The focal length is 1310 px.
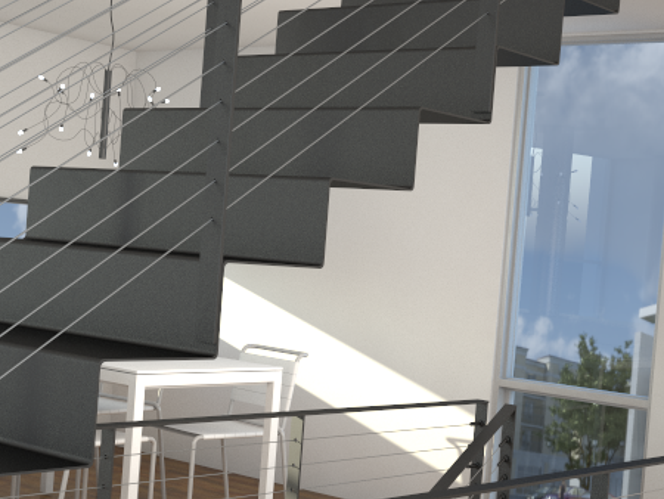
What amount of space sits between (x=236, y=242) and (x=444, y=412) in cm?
347

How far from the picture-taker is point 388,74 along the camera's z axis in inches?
119

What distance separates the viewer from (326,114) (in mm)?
2800

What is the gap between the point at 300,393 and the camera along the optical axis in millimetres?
6533

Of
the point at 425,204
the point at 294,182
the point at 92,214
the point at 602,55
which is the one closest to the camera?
the point at 294,182

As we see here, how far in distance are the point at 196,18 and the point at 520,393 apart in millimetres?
2265

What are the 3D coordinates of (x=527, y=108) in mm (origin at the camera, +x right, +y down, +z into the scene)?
(865, -624, 5765)

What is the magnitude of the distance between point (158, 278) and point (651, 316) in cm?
336

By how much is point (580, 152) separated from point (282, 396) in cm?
164

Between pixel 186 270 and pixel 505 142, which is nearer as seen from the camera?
pixel 186 270

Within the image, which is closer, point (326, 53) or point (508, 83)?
point (326, 53)

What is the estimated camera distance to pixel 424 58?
2946mm

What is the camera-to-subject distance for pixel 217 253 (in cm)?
227

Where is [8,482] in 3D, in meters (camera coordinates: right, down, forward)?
(-1.49, 1.08, 6.22)

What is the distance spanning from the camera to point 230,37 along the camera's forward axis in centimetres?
227

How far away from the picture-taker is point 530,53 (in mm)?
3046

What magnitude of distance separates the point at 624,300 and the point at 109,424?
2700mm

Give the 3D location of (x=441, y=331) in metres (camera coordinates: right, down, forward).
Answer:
(0.50, 0.37, 5.96)

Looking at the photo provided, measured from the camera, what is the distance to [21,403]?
222cm

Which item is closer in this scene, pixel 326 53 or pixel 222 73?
pixel 222 73

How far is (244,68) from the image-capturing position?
333 cm

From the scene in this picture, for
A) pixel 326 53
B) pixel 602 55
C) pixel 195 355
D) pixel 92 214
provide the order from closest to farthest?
pixel 195 355 < pixel 92 214 < pixel 326 53 < pixel 602 55

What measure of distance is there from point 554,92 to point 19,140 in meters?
2.87
